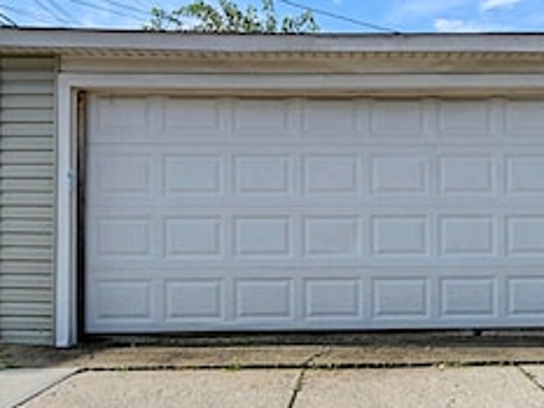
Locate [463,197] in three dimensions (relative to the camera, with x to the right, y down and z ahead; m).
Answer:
(1.82, -0.07, 6.10)

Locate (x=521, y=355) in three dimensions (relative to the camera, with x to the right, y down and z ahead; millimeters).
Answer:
(1987, 1204, 5005)

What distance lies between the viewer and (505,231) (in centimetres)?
602

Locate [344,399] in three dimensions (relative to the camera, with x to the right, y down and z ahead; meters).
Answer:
(0.47, 1.22, 4.11)

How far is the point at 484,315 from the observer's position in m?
6.04

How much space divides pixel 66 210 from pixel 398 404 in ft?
12.2

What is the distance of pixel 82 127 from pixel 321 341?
9.66 feet

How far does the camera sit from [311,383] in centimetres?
456

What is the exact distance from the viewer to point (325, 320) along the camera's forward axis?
6.28 m

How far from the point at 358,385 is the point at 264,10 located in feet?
69.8

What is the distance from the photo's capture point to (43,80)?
6.51m

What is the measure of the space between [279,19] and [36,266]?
19.3 metres

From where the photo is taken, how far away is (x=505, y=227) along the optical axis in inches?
237

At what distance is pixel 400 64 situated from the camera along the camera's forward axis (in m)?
6.05

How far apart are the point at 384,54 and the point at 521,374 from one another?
3013mm

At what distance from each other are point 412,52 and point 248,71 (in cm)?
150

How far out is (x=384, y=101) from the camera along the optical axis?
6.29 meters

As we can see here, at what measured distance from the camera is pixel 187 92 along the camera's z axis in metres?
6.46
